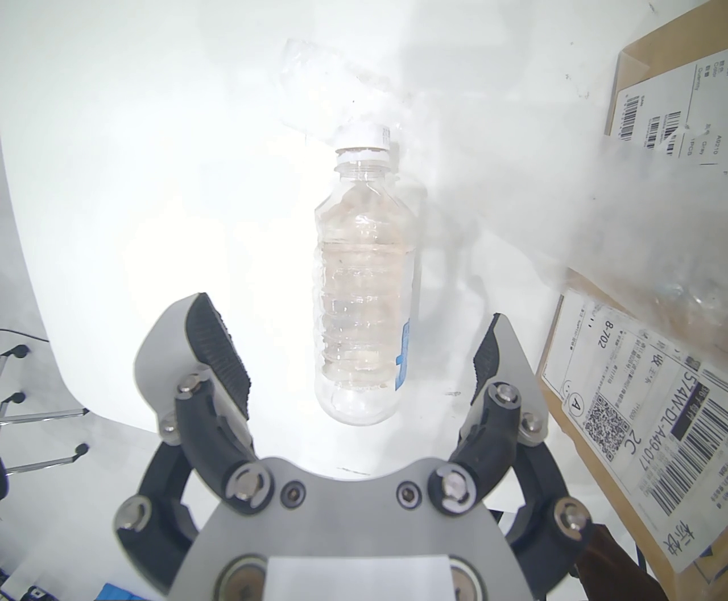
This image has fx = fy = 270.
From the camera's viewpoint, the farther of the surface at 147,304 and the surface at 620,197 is the surface at 147,304.
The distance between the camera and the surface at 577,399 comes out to 0.166 m.
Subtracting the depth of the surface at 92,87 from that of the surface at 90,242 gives 0.050 m.
